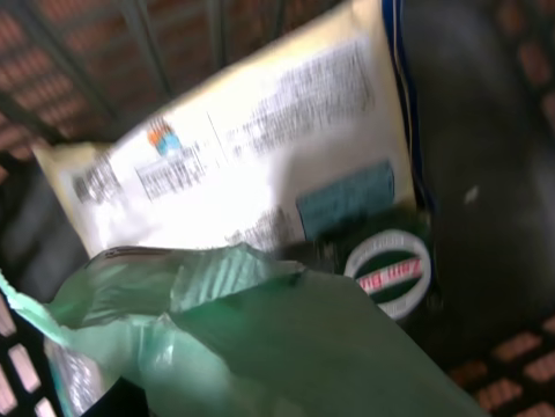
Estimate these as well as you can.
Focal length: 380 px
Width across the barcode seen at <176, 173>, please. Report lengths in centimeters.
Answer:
Something like 1.9 centimeters.
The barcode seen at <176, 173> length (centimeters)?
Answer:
3.3 centimeters or so.
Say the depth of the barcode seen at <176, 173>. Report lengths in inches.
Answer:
Its depth is about 7.8 inches.
